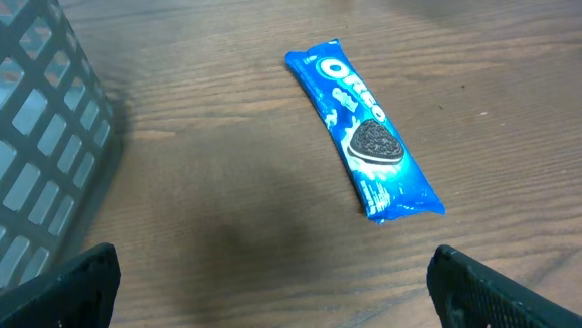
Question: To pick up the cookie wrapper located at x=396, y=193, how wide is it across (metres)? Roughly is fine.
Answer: Around 0.05m.

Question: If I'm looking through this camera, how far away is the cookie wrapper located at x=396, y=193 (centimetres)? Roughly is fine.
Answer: Around 24cm.

